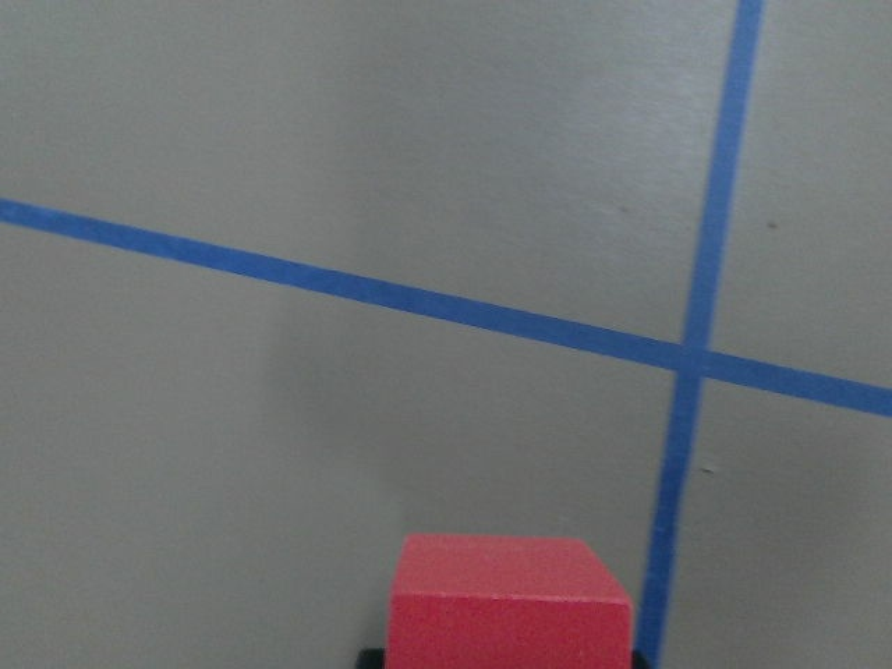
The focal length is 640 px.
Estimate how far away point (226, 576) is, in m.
0.25
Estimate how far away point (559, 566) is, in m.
0.15
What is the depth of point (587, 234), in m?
0.25
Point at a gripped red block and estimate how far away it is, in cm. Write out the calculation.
Location: (478, 602)
Edge pixels: (390, 601), (629, 601)
Span in the image = 629 - 390 = 239 px
Physical span ≈ 5.0 cm
Depth = focal length × physical span / span in the image = 640 × 5.0 / 239 = 13.4 cm
